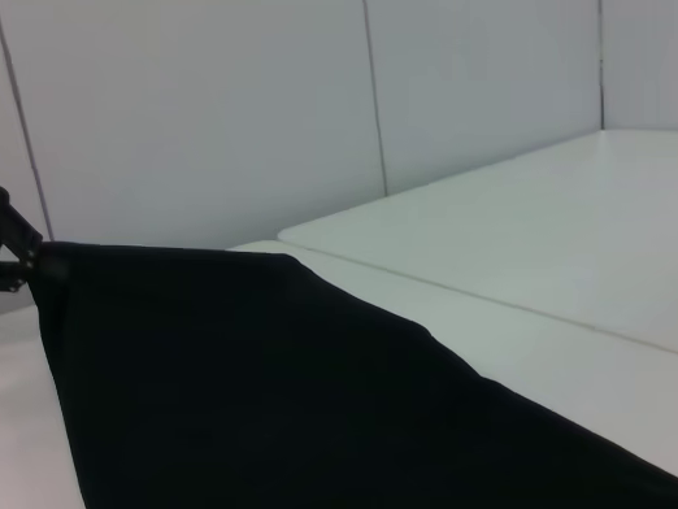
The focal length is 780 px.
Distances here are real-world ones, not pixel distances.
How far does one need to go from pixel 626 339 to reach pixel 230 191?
481mm

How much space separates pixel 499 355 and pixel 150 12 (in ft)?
1.617

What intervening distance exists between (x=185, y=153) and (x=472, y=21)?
41.5 centimetres

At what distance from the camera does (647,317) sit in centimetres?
52.1

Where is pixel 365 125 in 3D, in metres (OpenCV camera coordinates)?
(0.032, -0.154, 0.931)

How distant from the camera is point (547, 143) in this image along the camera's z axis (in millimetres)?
1105

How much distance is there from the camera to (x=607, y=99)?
1139 millimetres

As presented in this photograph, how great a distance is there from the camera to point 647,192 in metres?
0.818

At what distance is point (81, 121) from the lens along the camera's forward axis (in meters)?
0.751

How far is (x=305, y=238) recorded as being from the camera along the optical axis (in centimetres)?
82.6

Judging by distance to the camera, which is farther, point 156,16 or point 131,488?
point 156,16

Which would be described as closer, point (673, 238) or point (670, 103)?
point (673, 238)

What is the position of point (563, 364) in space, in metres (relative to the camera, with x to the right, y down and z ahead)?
(0.134, 0.066, 0.473)

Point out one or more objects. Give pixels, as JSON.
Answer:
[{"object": "shirt", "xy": [322, 427]}]

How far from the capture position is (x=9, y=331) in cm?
67.1

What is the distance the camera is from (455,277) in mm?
646

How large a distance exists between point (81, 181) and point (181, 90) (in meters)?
0.134

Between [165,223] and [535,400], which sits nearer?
[535,400]
